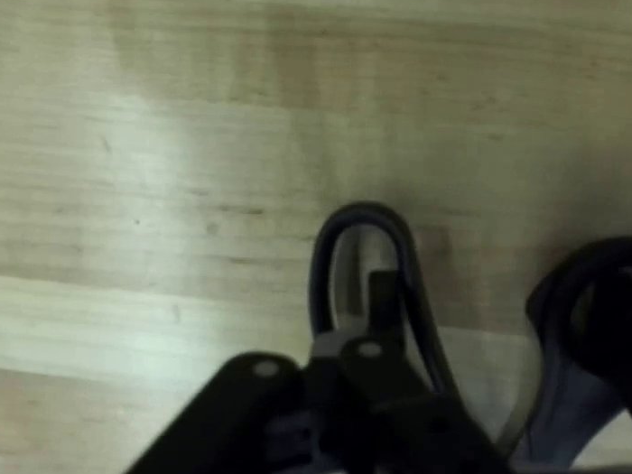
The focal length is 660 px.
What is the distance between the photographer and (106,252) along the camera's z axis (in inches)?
7.62

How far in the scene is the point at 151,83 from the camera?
0.18 metres

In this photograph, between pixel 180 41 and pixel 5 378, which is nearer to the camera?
pixel 180 41

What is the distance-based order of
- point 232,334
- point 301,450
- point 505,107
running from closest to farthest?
point 301,450 → point 505,107 → point 232,334

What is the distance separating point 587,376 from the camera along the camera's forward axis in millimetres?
164

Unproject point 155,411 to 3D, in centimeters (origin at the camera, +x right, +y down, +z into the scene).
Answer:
(-4.6, 5.0, 19.6)

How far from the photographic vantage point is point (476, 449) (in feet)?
0.29

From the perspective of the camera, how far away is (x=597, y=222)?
16.6 centimetres

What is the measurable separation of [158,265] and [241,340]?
3.1 centimetres

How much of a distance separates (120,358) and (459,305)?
98mm

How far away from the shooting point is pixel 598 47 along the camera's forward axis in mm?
161

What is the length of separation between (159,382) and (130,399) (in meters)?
0.01

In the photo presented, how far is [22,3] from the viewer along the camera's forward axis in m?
0.19

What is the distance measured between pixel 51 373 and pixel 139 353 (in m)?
0.03

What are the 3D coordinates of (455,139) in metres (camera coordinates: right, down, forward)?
(0.037, -0.026, 0.171)

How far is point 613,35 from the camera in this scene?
16.0 cm

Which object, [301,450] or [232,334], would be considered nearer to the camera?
[301,450]
